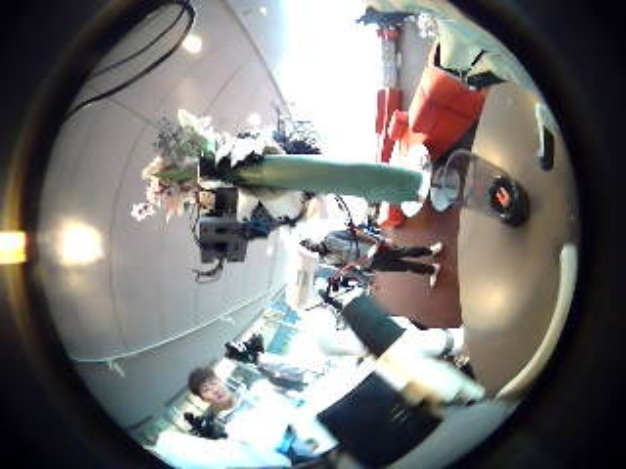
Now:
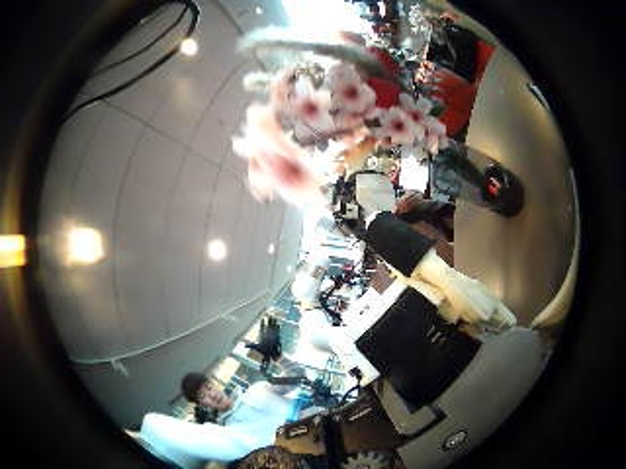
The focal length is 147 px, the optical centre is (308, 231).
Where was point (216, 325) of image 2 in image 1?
[214, 325]
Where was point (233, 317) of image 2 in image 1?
[231, 318]
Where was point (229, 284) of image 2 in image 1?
[228, 285]
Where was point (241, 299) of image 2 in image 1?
[239, 301]
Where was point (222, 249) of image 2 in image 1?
hidden
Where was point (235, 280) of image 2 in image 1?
[234, 282]
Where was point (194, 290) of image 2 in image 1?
[192, 291]
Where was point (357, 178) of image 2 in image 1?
hidden
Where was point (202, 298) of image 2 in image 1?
[200, 299]
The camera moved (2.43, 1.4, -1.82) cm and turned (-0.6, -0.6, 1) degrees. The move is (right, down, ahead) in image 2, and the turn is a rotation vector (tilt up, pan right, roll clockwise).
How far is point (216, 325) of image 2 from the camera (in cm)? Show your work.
In image 1: (214, 325)
Lens distortion: too large to triangulate
Estimated depth ≈ 171.6 cm
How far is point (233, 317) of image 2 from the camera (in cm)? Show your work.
In image 1: (231, 318)
Lens distortion: too large to triangulate
Estimated depth ≈ 211.0 cm
